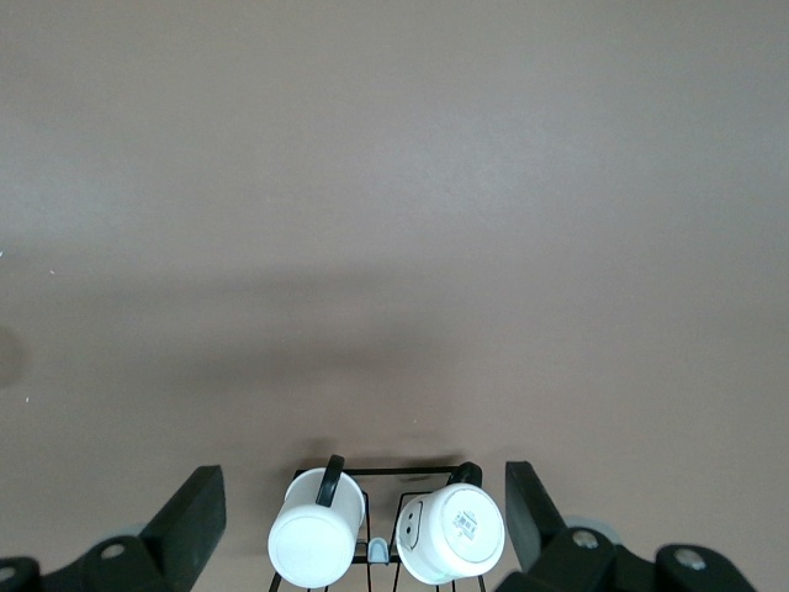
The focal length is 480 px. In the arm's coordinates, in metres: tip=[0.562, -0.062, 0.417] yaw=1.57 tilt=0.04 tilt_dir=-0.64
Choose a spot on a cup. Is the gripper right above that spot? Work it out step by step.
Cup: at (313, 533)
Where the gripper would land: (394, 295)
Offset right in the image ≈ -0.082 m
Offset up in the image ≈ -0.226 m
Image right, in the arm's axes = (cos(yaw), sin(yaw)) = (cos(1.57), sin(1.57)) = (0.001, 1.000)
Image up, in the arm's axes = (-sin(yaw), cos(yaw)) = (-1.000, 0.001)
Move = offset right × image right + offset up × image up = -0.082 × (0.001, 1.000) + (-0.226) × (-1.000, 0.001) = (0.226, -0.082) m
Target = tip + move = (0.562, -0.062) + (0.226, -0.082) = (0.788, -0.144) m
Length of the move = √(0.226² + (-0.082)²) = 0.240 m
Lined up (within 0.02 m)? 0.240 ≥ 0.02, so no
